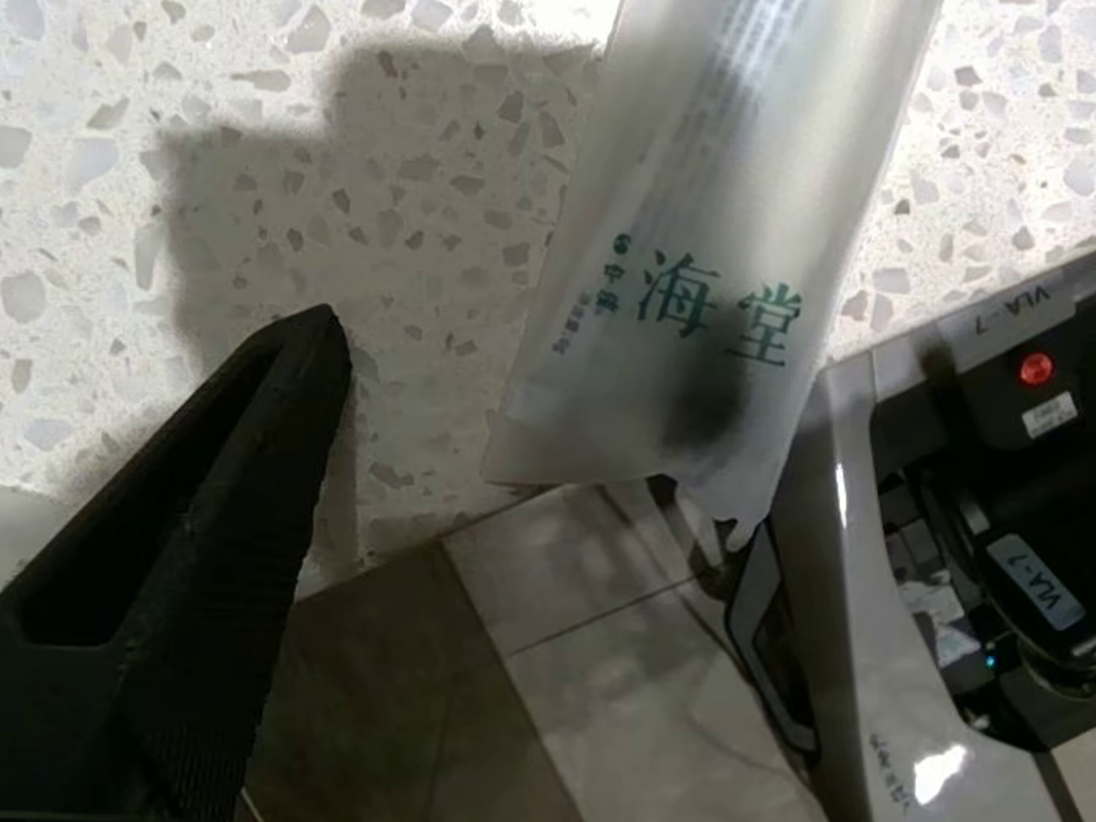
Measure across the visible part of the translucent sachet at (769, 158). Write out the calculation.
Physical span ≈ 3.5 cm
Endpoints: (594, 100), (874, 193)
Apparent span = √((874 - 594)² + (193 - 100)²) = 295 px
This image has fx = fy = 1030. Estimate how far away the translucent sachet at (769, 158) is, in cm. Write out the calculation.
Distance = focal length × physical span / apparent span = 1030 × 3.5 / 295 = 12.2 cm
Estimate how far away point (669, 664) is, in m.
1.079
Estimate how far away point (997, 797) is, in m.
0.858
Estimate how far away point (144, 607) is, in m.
0.085
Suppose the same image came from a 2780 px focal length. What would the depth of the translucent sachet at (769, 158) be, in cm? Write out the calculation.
Distance = focal length × physical span / apparent span = 2780 × 3.5 / 295 = 33.0 cm
